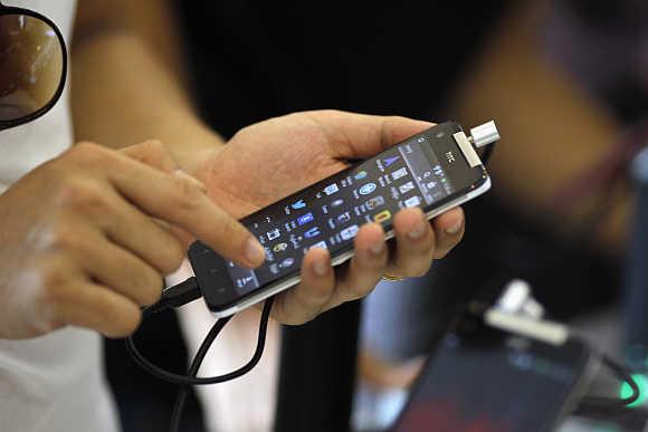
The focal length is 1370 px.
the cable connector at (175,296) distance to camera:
60 cm.
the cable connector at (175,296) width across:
1 cm.
